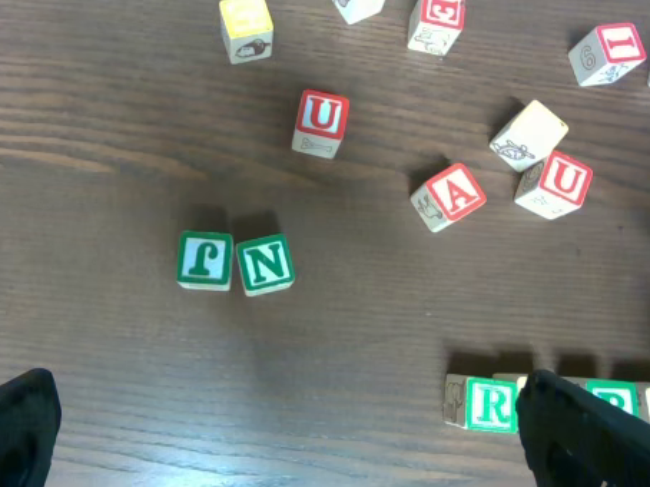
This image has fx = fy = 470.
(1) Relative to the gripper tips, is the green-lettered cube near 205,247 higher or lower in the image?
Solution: Higher.
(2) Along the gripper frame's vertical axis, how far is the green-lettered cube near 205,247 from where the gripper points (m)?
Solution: 0.053m down.
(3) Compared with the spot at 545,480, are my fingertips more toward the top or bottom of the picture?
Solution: Top.
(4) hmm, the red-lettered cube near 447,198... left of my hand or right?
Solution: Right.
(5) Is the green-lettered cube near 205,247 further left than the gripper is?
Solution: Yes.
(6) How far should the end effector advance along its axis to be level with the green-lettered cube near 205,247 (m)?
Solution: 0.166m.
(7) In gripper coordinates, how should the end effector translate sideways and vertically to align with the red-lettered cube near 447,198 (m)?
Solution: 0.101m right, 0.034m down.
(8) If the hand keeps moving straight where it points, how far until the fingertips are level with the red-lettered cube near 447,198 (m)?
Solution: 0.195m.
